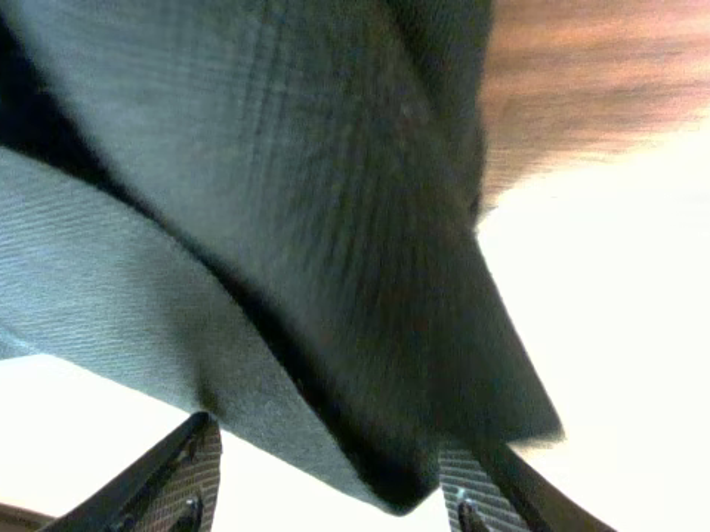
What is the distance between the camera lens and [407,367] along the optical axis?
0.349 ft

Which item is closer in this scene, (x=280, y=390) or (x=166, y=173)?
(x=166, y=173)

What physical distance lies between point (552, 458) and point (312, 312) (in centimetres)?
11.9

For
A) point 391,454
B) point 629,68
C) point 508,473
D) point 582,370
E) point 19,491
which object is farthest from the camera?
point 19,491

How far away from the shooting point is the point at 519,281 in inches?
4.97

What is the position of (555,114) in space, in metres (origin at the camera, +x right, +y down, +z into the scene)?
(0.040, -0.030, 0.098)

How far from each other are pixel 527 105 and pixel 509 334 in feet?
0.158

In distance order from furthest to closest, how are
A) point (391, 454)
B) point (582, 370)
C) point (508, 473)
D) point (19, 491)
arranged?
point (19, 491) → point (582, 370) → point (391, 454) → point (508, 473)

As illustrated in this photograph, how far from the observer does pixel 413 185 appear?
91 mm

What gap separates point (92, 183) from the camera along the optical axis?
4.11 inches

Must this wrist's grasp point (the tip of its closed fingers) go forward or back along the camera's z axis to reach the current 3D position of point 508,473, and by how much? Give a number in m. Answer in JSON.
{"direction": "back", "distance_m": 0.027}

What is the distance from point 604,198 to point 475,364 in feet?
0.150

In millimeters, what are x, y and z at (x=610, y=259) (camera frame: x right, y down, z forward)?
(60, -2, 116)

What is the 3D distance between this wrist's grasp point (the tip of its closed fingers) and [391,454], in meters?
0.029

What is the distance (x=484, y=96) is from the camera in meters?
0.099

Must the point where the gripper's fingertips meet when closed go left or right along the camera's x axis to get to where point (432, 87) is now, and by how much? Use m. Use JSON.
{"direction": "right", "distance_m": 0.020}

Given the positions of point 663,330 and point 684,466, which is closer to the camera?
point 663,330

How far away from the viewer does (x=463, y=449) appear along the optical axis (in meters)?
0.084

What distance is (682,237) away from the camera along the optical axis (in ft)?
0.356

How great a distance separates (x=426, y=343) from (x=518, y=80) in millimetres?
56

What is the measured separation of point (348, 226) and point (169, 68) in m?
0.044

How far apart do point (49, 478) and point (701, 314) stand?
1.255ft

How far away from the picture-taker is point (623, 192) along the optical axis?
0.105m

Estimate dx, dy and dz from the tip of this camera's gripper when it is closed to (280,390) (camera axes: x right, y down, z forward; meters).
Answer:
(-0.013, -0.003, 0.025)

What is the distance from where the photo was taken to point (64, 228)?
11.0 centimetres

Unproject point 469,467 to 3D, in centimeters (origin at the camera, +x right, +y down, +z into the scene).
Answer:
(1.9, 3.3, 8.0)
